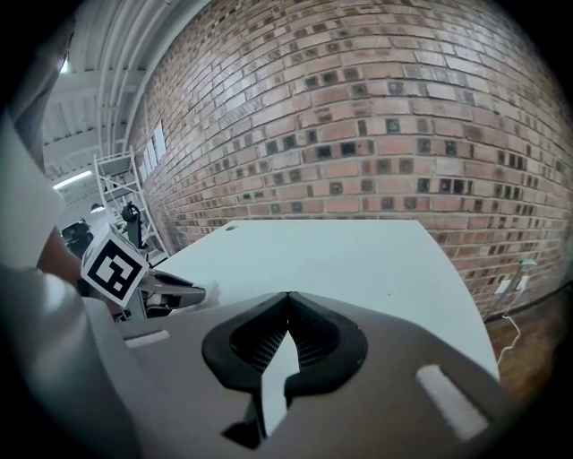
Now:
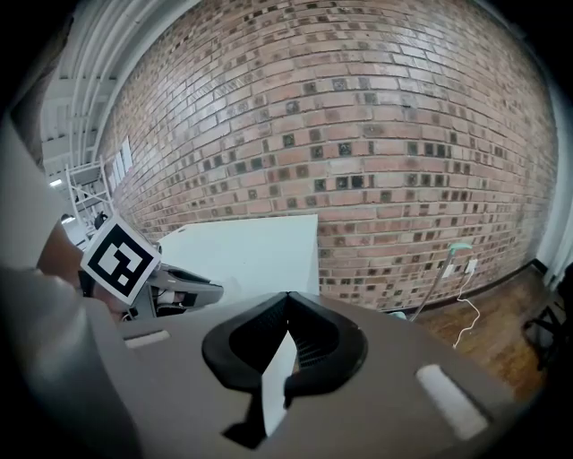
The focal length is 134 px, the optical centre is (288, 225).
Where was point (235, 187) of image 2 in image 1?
[312, 178]
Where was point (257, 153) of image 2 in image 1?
[350, 136]
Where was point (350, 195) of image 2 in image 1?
[450, 201]
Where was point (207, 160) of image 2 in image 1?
[272, 141]
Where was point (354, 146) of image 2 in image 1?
[458, 146]
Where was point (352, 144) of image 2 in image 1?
[457, 144]
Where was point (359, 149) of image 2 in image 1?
[462, 150]
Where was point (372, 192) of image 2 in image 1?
[469, 199]
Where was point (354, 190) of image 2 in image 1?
[454, 195]
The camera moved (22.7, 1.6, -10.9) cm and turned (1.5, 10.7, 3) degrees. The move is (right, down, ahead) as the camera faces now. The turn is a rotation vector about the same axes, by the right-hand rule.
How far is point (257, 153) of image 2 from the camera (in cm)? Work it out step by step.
Match in image 1: (350, 136)
Lens distortion: too large to triangulate
Depth by eye: about 48.9 cm
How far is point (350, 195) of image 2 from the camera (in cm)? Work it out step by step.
Match in image 1: (450, 201)
Lens distortion: too large to triangulate
Depth by eye: about 47.3 cm
